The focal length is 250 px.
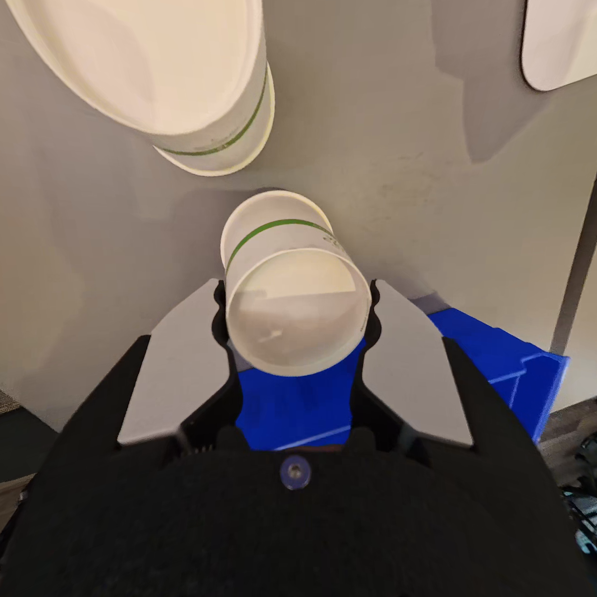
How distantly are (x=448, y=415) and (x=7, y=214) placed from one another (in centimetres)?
26.9

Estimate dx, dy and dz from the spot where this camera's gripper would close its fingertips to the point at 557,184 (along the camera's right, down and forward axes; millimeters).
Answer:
(239, -96, 87)

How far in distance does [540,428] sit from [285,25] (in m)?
0.365

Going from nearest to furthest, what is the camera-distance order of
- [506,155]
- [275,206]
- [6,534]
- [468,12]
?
1. [275,206]
2. [468,12]
3. [506,155]
4. [6,534]

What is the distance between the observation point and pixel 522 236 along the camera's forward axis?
0.823 ft

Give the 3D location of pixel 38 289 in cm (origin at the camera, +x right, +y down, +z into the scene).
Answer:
(-19.9, -0.7, 19.2)

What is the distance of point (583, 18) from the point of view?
0.565 ft

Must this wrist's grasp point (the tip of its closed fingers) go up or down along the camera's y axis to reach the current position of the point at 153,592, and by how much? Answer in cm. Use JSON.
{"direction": "down", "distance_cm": 5.2}

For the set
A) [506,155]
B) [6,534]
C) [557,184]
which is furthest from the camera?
[6,534]

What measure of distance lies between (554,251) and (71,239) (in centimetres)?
44.4

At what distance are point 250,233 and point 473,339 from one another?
8.36 inches

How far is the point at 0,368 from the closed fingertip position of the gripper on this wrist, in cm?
27.3

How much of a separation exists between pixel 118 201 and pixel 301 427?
20.5cm

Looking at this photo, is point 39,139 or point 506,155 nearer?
point 39,139

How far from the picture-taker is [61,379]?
0.754ft

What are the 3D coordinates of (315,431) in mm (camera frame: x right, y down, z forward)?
(12, 92, 173)

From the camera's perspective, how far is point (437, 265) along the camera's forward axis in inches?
9.76

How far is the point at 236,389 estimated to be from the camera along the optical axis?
0.242 ft

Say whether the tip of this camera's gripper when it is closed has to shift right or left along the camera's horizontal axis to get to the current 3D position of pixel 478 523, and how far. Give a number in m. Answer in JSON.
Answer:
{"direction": "right", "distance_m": 0.031}

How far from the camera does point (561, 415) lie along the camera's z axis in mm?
1934

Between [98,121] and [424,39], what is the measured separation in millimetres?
216

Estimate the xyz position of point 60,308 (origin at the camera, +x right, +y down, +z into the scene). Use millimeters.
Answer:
(-191, 8, 201)

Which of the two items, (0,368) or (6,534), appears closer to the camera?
(0,368)

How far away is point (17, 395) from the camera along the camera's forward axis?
229 millimetres

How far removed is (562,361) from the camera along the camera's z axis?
0.604ft

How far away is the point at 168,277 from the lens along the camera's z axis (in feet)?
0.676

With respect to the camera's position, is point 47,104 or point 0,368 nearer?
point 47,104
